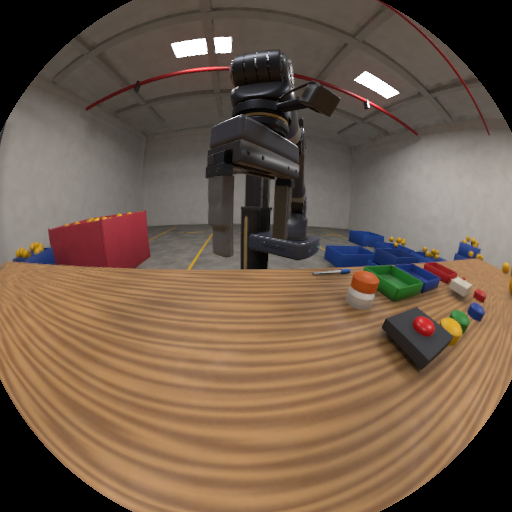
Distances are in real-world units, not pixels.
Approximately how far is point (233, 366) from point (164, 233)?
19.642 ft

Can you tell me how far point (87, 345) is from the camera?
0.17 m

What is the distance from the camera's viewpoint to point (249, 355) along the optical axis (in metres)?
0.23

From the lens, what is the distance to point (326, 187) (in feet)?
24.80

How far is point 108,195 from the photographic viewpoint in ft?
13.62

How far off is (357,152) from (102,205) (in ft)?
37.03

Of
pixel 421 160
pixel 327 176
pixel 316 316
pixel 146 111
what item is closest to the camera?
pixel 316 316

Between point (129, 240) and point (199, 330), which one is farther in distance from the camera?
point (129, 240)

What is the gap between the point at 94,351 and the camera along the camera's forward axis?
0.17 meters

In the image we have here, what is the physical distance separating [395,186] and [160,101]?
28.705ft

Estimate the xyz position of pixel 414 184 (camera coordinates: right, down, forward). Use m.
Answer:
(5.562, -2.509, 3.788)

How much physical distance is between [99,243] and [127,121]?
20.566 ft

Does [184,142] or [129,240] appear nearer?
[129,240]

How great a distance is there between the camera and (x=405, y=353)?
7.54 inches

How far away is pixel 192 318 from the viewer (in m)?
0.31

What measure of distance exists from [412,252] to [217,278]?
4.33 meters

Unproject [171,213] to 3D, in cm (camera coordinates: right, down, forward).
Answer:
(-392.1, -197.2, 712.2)

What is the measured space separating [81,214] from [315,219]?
944.5 cm

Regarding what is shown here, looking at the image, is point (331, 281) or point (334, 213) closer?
point (331, 281)

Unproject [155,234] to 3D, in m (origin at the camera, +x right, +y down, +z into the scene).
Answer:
(-3.411, -0.730, 5.097)

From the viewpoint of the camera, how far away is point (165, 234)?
5084mm

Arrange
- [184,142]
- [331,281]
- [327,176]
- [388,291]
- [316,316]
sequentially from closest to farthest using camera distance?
1. [316,316]
2. [388,291]
3. [331,281]
4. [184,142]
5. [327,176]

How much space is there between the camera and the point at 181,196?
22.799 ft
